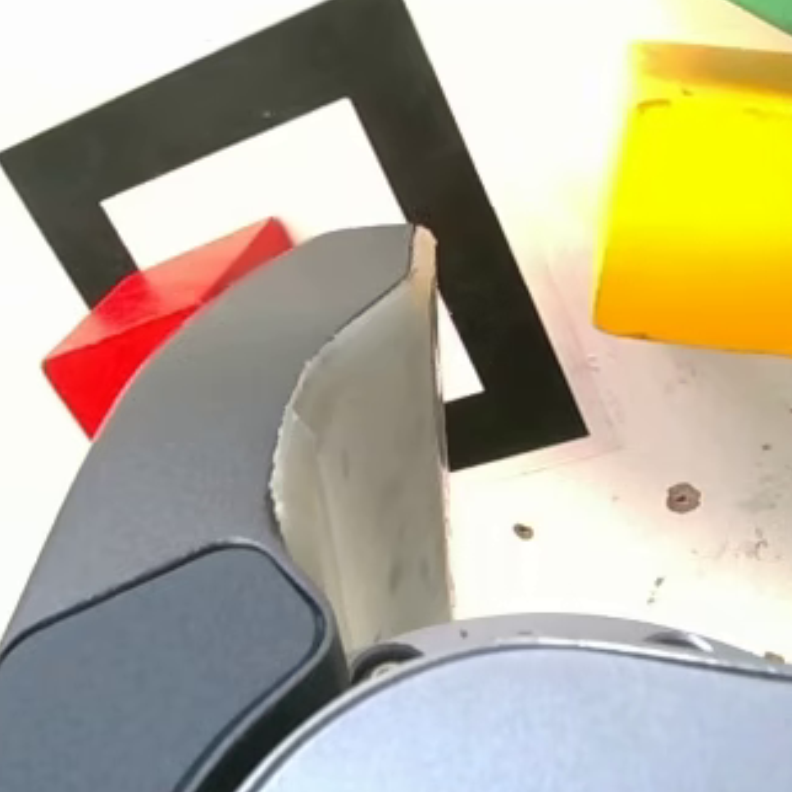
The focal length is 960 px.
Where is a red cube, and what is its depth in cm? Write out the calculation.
Location: (161, 298)
Opposite edges: (64, 399), (246, 226)
Size in pixels = √((246 − 64)² + (399 − 226)²) = 251 px
Physical size ≈ 5.1 cm
Depth = focal length × physical size / size in pixels = 960 × 5.1 / 251 = 19.5 cm
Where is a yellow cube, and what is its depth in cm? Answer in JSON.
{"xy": [761, 158], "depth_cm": 13.9}
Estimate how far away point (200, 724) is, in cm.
6.2
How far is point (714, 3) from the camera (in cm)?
16.8
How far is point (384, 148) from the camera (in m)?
0.192
